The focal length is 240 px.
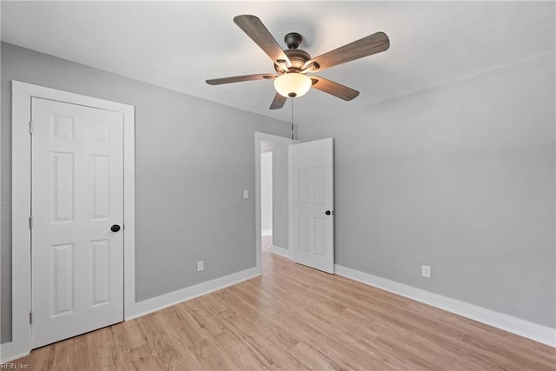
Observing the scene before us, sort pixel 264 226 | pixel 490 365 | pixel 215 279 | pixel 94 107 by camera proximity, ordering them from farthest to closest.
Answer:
1. pixel 264 226
2. pixel 215 279
3. pixel 94 107
4. pixel 490 365

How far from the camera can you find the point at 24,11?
1.49 m

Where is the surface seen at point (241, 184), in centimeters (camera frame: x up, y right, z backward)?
(1, -51, -324)

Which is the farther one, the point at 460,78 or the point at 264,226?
the point at 264,226

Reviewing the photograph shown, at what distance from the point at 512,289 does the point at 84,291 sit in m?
3.82

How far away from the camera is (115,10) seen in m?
1.48

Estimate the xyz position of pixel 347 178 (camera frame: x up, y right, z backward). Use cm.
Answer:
(10, 99, -340)

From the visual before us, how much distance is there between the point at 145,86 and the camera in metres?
2.47

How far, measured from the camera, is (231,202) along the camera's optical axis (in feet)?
10.3

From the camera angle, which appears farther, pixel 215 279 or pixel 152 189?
pixel 215 279

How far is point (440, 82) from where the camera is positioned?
2.48 m

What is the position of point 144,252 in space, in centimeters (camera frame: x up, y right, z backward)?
(-69, -137, -244)

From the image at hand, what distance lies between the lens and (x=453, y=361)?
5.80ft

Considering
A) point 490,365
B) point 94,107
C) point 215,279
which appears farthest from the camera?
point 215,279

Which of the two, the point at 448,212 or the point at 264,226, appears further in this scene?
the point at 264,226

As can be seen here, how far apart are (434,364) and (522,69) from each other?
255 cm

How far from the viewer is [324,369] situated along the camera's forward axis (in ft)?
5.57

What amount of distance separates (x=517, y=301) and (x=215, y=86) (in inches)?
140

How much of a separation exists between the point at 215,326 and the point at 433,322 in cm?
207

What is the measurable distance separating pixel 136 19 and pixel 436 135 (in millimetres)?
2891

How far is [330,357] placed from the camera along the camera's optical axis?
1.82 metres

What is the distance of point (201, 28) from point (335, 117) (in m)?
2.35

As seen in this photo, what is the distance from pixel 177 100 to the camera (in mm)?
2689
